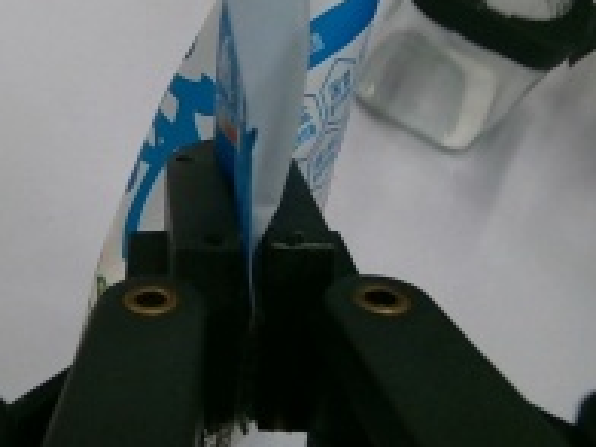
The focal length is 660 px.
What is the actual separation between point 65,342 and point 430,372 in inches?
7.89

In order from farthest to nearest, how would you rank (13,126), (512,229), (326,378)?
1. (512,229)
2. (13,126)
3. (326,378)

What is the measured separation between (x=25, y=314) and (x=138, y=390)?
7.86 inches

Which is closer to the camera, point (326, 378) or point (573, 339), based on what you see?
point (326, 378)

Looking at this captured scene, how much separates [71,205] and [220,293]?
0.202 m

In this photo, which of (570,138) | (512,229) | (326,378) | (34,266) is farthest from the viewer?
(570,138)

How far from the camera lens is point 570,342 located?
0.322m

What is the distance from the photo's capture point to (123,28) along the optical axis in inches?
12.66

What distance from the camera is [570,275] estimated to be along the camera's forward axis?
1.119ft

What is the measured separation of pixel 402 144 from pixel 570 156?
0.096 m

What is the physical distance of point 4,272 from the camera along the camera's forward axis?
0.242 m

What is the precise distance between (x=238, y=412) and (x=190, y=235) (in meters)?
0.025

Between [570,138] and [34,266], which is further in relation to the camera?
[570,138]

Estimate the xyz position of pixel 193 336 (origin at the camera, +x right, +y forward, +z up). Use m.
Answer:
(-0.011, 0.068, -0.012)

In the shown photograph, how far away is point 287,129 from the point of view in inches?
3.54

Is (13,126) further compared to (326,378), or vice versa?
(13,126)

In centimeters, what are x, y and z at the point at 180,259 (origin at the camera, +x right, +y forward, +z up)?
(-1.5, 8.1, -0.5)

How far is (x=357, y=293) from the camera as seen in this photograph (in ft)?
0.259

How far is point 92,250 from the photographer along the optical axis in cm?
26.0

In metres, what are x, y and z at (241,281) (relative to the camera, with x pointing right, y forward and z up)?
(-0.007, 0.085, -0.007)

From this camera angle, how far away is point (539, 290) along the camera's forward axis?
1.083 ft

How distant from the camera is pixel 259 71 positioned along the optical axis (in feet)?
0.285
